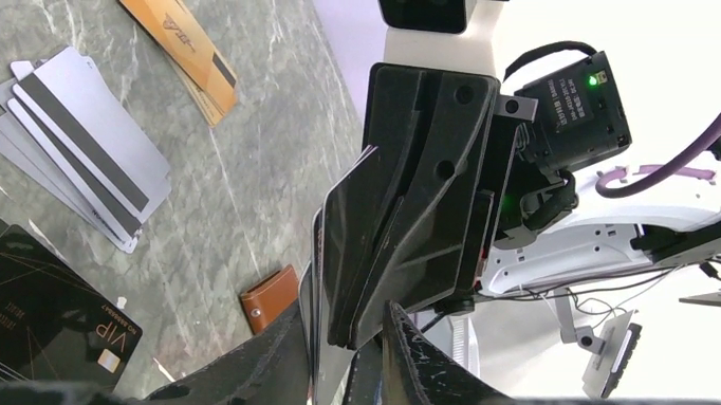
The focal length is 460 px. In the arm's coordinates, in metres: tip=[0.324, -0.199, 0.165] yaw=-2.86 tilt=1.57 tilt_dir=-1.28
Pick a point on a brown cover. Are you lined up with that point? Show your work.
Brown cover: pixel (271, 296)
Where the gripper would land if lowered vertically: (40, 386)
Gap right in the image ≈ 0.132 m
Gap up in the image ≈ 0.128 m
Image right, in the arm's axes = (cos(yaw), sin(yaw)) = (cos(-2.86), sin(-2.86)) = (-0.961, -0.278)
Image up, in the arm's axes = (-sin(yaw), cos(yaw)) = (0.278, -0.961)
Move = gap right × image right + gap up × image up = 0.132 × (-0.961, -0.278) + 0.128 × (0.278, -0.961) = (-0.091, -0.160) m
Goal = tip + move = (0.324, -0.199) + (-0.091, -0.160) = (0.233, -0.359) m
Length of the move = √((-0.091)² + (-0.160)²) = 0.184 m
Lined up (within 0.02 m)? 0.184 ≥ 0.02, so no
